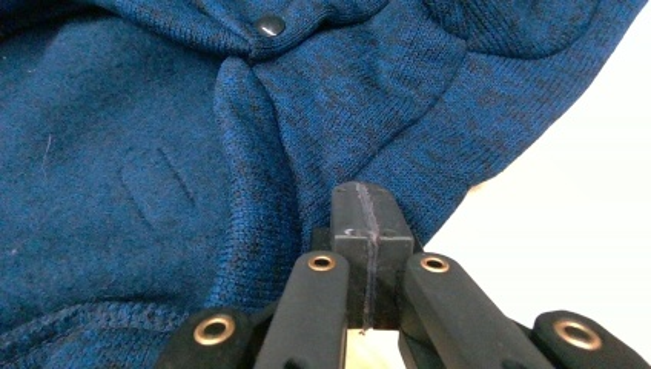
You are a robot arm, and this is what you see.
(1) Tell me the distance from the viewpoint to the point at (x=178, y=251). [inches] Round it.
Solution: 4 inches, roughly.
(2) At which pixel can you see a dark snap button, and how far away, in inches?
Solution: (x=270, y=26), 6 inches
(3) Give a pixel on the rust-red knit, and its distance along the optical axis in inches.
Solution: This photo doesn't show any rust-red knit.
(4) I'd like to know which is nearer the camera: the point at (x=49, y=129) or the point at (x=247, y=169).
Solution: The point at (x=247, y=169) is nearer the lens.
